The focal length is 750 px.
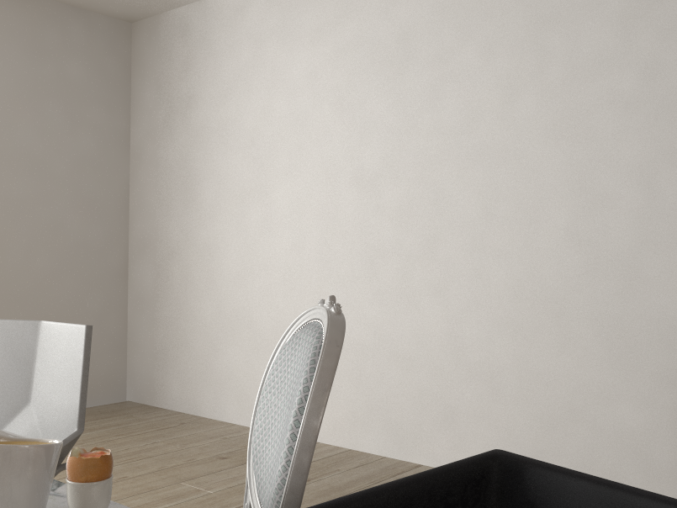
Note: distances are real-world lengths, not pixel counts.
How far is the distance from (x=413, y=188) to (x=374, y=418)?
41.8 inches

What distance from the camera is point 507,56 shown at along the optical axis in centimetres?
304

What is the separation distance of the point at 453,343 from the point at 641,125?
1.14 m

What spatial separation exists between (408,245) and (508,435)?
90 centimetres

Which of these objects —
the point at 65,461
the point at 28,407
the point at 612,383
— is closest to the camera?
the point at 28,407

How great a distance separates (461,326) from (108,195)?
245 cm

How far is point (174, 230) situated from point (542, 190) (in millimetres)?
2264

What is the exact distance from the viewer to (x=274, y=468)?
1.20m

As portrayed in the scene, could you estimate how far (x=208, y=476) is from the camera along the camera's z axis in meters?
3.06

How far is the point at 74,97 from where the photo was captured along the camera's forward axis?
4.33 m

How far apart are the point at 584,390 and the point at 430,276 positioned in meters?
0.79

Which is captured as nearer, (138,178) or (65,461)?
(65,461)

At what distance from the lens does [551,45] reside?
9.59 ft

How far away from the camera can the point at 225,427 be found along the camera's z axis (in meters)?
3.93

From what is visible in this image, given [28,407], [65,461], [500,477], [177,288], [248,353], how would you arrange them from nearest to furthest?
1. [500,477]
2. [28,407]
3. [65,461]
4. [248,353]
5. [177,288]

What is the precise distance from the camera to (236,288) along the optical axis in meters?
4.02

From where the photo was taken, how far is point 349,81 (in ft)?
11.6

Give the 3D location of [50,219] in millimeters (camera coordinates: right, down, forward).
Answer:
(-1650, -195, 4220)

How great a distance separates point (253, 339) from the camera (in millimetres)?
3935

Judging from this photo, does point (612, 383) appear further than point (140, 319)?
No

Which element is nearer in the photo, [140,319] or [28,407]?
[28,407]

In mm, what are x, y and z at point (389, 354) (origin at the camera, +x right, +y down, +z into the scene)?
(231, 453, 3392)

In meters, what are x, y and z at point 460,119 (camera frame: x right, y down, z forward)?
(0.52, -0.57, 3.17)
